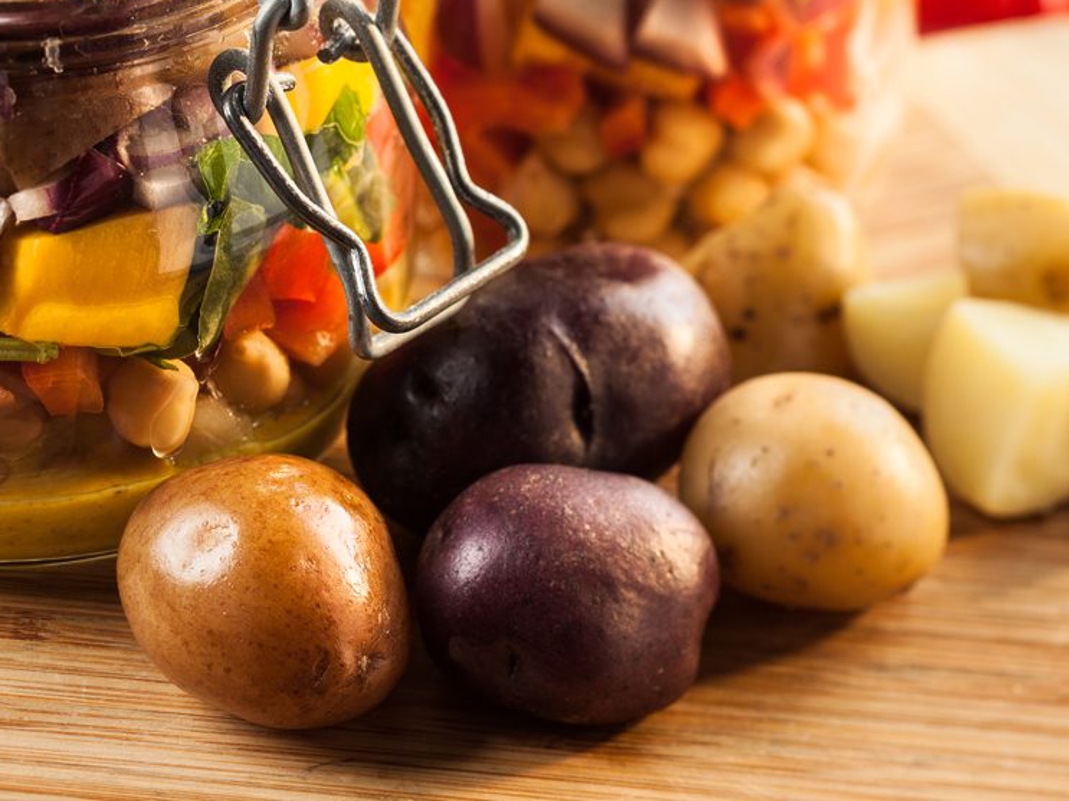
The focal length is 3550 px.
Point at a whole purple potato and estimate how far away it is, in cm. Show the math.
Position in the image: (540, 381)
Endpoints: (354, 455), (712, 312)
Size in pixels = √((712 - 354)² + (455 - 312)²) = 386 px
True size ≈ 5.6 cm
Depth = focal length × true size / size in pixels = 3550 × 5.6 / 386 = 51.5 cm
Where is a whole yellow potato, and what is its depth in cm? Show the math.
Position in the image: (268, 590)
Endpoints: (138, 506), (400, 676)
Size in pixels = √((400 - 138)² + (676 - 506)²) = 312 px
True size ≈ 4.1 cm
Depth = focal length × true size / size in pixels = 3550 × 4.1 / 312 = 46.7 cm
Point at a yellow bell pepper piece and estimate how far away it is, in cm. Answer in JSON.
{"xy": [95, 279], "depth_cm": 45.9}
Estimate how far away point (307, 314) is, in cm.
49.4
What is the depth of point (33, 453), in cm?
48.0
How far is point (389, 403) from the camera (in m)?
0.513
